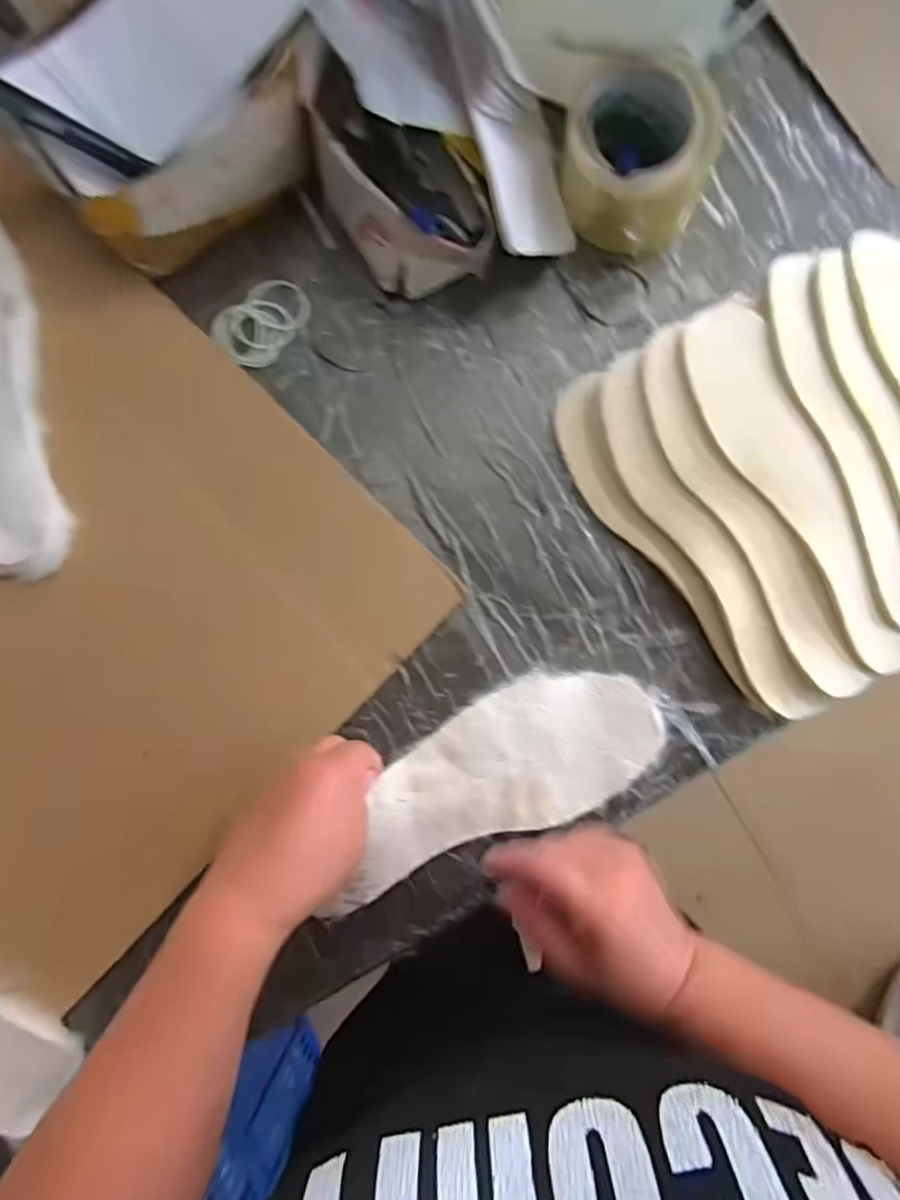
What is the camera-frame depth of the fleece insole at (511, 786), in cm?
42.9
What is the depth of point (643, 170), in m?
0.407
